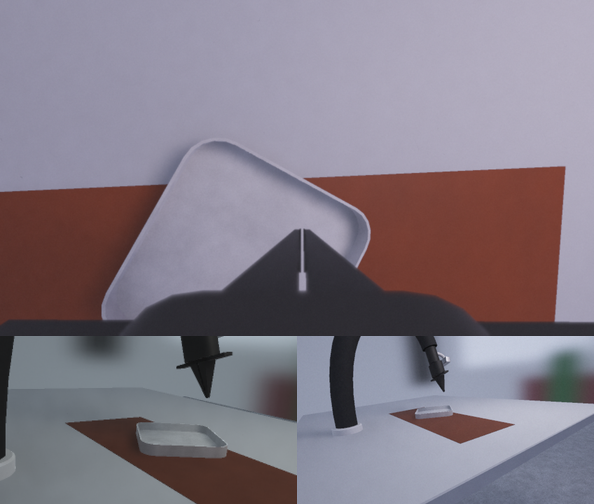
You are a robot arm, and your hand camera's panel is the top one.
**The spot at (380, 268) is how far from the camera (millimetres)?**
235 mm

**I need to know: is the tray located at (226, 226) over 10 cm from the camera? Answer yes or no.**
Yes

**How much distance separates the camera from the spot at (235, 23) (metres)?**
0.188 m

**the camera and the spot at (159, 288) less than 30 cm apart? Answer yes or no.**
Yes

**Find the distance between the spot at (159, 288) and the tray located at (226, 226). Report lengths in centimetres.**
6.5 cm

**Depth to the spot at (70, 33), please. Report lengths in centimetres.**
16.4 cm

